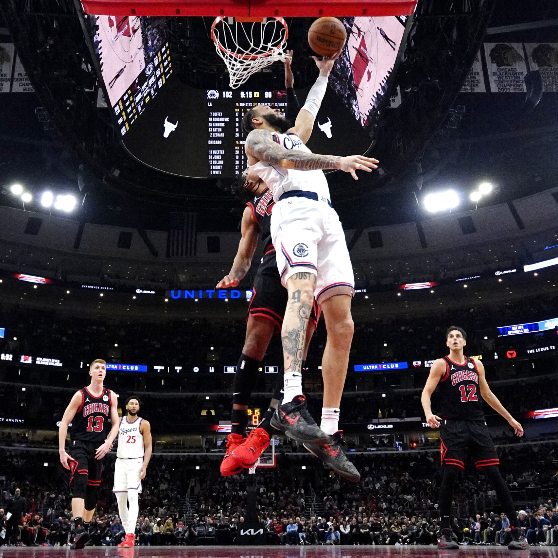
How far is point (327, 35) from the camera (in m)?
4.738
